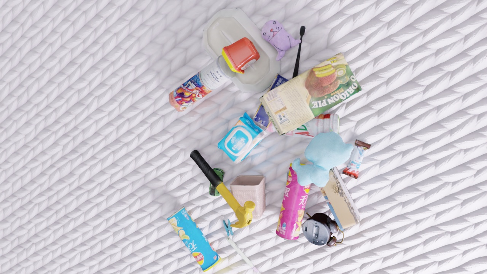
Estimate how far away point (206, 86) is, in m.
0.981
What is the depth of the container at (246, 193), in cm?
104.4
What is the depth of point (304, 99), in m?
0.865
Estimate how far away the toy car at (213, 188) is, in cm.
109.8
